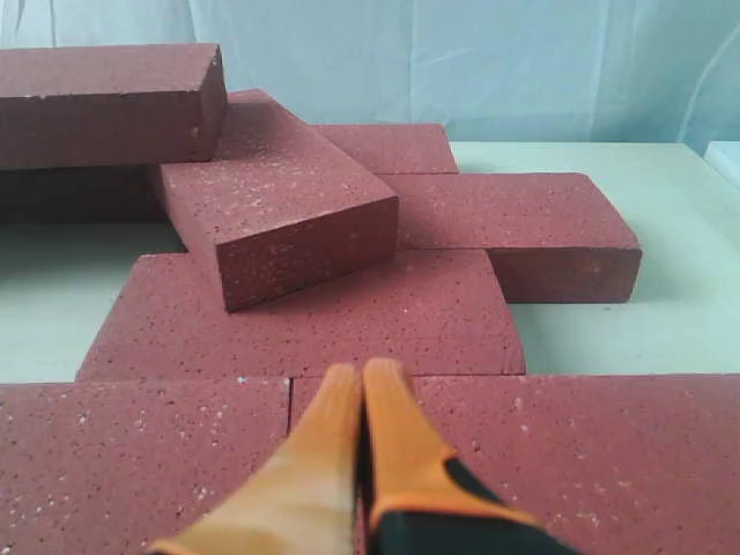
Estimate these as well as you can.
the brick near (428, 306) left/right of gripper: Right
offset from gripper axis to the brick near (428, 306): Right 3.9cm, down 7.8cm
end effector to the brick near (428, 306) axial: 20.7cm
